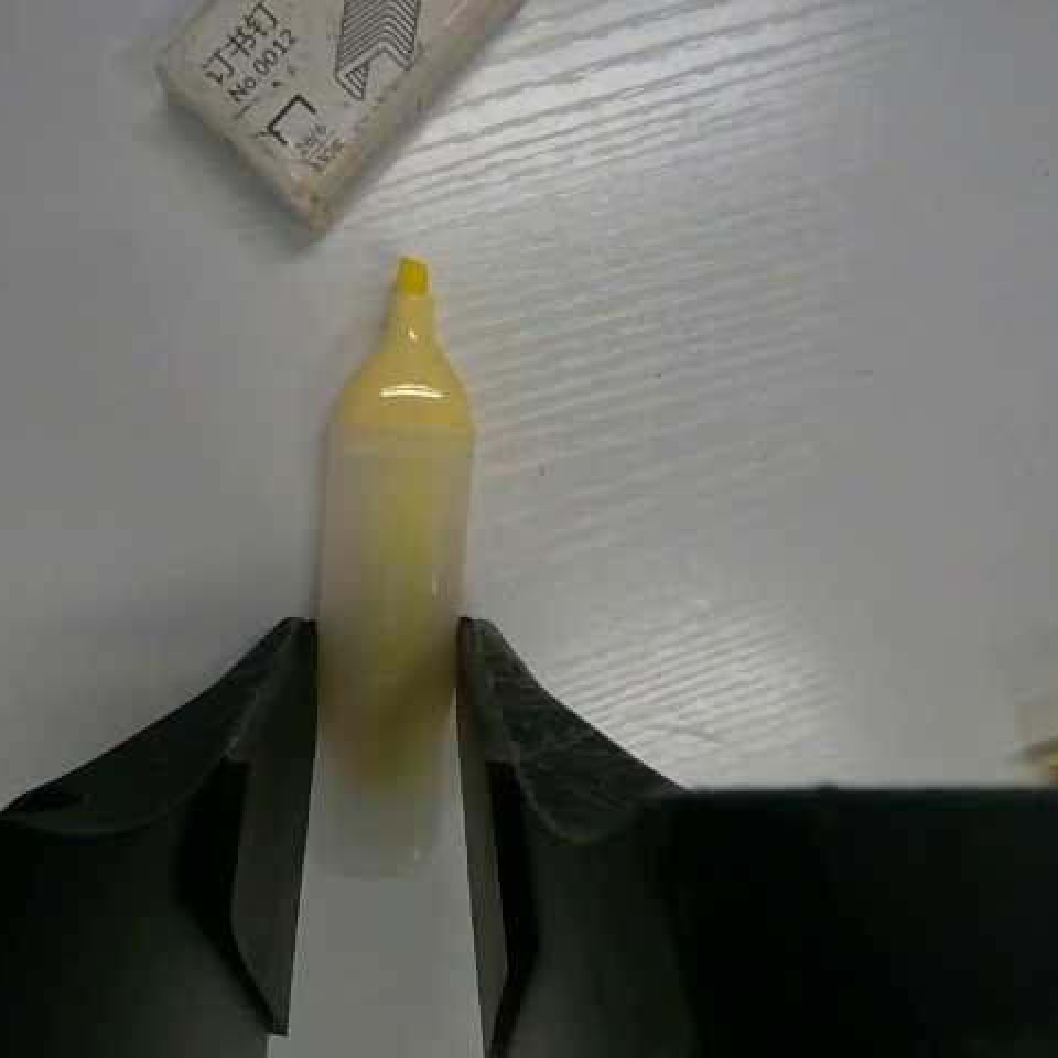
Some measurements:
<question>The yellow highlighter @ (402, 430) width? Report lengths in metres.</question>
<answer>0.023 m.</answer>
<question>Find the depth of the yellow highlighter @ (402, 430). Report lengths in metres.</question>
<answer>0.134 m.</answer>
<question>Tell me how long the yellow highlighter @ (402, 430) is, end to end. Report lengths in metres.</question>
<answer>0.107 m.</answer>
